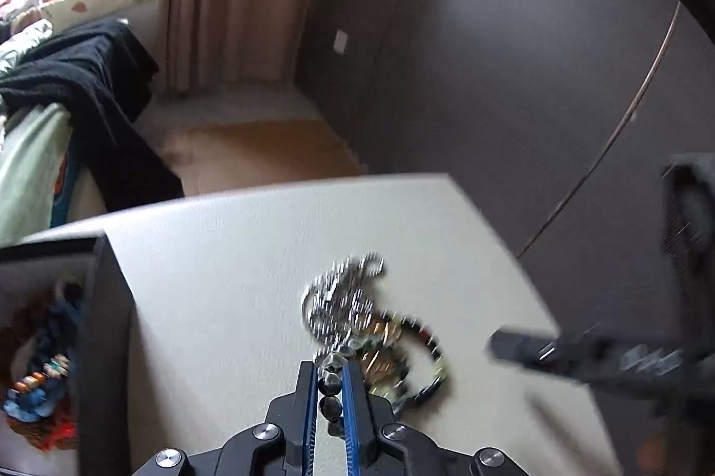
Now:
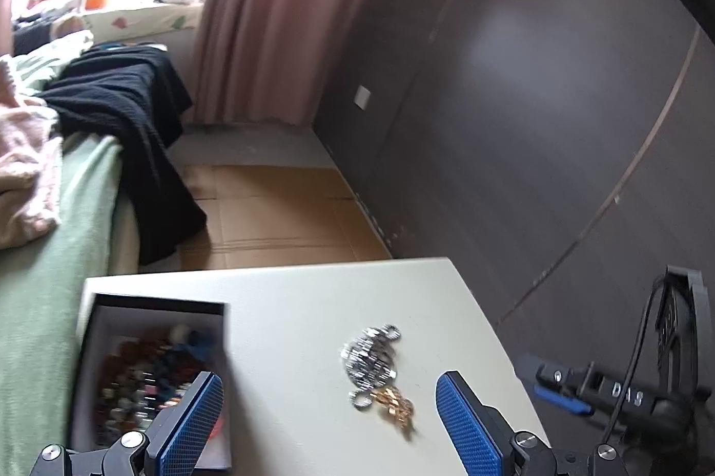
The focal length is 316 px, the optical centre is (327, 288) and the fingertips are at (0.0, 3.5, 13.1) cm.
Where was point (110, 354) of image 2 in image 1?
[5, 327]
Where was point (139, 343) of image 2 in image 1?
[27, 307]
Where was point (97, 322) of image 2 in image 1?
out of view
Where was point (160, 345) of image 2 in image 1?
[45, 307]
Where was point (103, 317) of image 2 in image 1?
out of view
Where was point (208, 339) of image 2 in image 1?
[84, 291]
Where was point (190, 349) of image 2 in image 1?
[68, 309]
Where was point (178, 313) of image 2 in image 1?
[55, 259]
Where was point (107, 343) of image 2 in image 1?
[3, 313]
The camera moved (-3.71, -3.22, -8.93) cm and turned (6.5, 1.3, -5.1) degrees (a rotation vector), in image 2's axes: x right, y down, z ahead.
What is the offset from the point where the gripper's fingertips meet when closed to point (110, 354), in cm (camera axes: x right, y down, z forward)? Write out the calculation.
In image 1: (5, 327)
Lens distortion: too large to triangulate
Depth by eye ≈ 19.5 cm
Right of the camera ≈ -16.4 cm
Down from the camera ≈ 5.0 cm
From the fingertips = (right, down, depth) - fingertips = (-16.4, 5.0, 19.5) - (0.0, 3.5, 13.1) = (-16.4, 1.5, 6.4) cm
Between the fingers? no
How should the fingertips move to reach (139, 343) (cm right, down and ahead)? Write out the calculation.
In image 1: (27, 307)
Lens distortion: too large to triangulate
Depth by eye ≈ 20.8 cm
Right of the camera ≈ -14.3 cm
Down from the camera ≈ 4.1 cm
From the fingertips = (right, down, depth) - fingertips = (-14.3, 4.1, 20.8) - (0.0, 3.5, 13.1) = (-14.3, 0.6, 7.7) cm
Between the fingers? no
